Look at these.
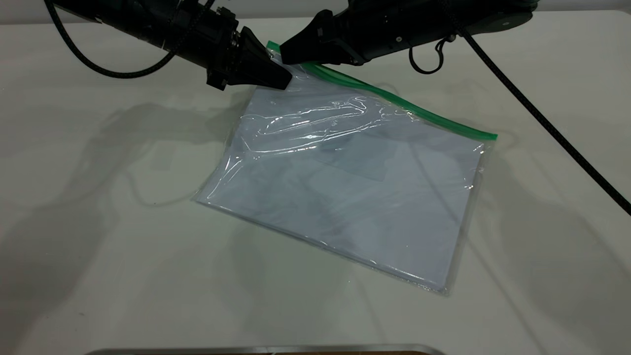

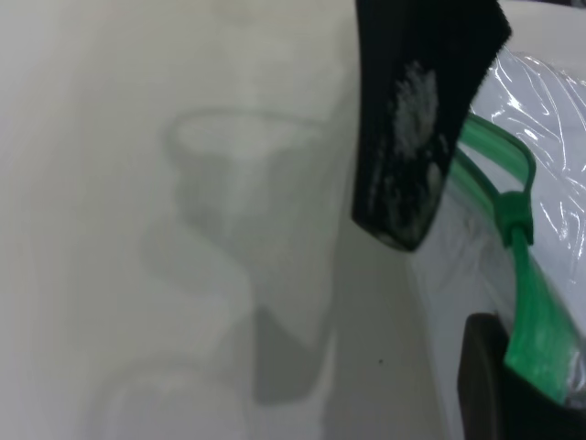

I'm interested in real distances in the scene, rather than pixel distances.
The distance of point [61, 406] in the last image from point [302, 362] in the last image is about nine centimetres.
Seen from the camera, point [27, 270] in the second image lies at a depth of twenty-two centimetres.
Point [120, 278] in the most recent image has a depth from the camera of twenty-three centimetres.
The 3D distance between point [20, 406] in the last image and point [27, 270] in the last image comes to five centimetres.
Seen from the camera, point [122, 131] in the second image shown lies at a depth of twenty-seven centimetres.
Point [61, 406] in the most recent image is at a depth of twenty centimetres.
